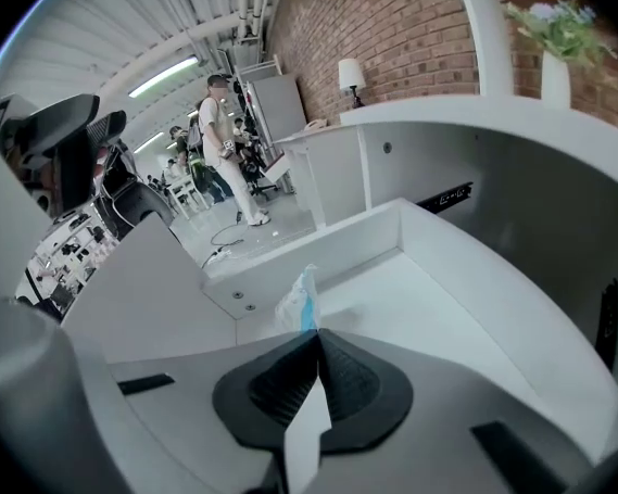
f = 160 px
For this image, is the spot at [310, 247] less than 10 inches away from the camera?
Yes
Depth estimate for the open white drawer at pixel [350, 244], please. I need it in inches. Digits only.
9
How far off is the spot at [323, 293] from whoever took this picture in inches? Digits only.
9
What distance is the spot at [178, 181] from the camera at in inches? Digits only.
112
The spot at [413, 187] — depth in inches? Digits only.
9
Which of the spot at [396, 163] and the spot at [340, 141] is at the greater distance from the camera?
spot at [340, 141]
What distance separates the spot at [383, 269] from the camera in inches? Digits only.
9
